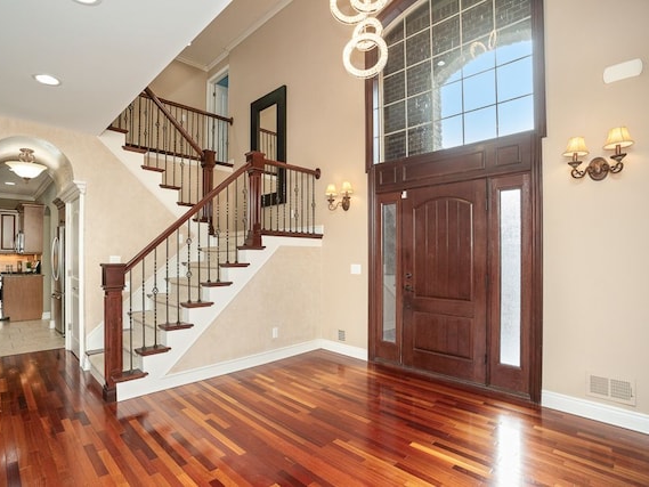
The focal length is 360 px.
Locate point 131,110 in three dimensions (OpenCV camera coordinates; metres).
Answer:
(-3.00, -2.07, 5.52)

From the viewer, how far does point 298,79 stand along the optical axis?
576 centimetres

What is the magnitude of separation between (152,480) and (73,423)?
121 cm

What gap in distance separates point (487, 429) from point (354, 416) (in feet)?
3.39

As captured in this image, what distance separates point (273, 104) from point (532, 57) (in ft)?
13.1

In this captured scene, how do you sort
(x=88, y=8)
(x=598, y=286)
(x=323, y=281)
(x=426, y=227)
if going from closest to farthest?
1. (x=88, y=8)
2. (x=598, y=286)
3. (x=426, y=227)
4. (x=323, y=281)

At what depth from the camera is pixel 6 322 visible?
710cm

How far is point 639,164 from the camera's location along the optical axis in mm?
2881

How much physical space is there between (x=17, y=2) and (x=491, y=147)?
12.5ft

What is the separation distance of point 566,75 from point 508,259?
1.69 meters

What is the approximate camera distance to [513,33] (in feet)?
12.0

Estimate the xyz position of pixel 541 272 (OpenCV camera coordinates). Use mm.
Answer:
(1961, 259, 3365)

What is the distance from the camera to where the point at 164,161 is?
18.8 ft

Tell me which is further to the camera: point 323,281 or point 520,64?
point 323,281

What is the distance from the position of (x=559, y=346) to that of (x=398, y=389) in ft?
4.93

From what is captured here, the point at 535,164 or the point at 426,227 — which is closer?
the point at 535,164

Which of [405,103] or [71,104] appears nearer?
[71,104]

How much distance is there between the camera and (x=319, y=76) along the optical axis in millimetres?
5403

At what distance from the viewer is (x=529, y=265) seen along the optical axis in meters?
3.42

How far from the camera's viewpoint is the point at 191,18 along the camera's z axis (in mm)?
2265

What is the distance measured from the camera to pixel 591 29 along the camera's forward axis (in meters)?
3.11

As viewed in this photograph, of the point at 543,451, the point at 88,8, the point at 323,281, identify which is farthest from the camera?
the point at 323,281

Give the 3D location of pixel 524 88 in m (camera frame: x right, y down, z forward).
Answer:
(1.92, -1.49, 3.56)
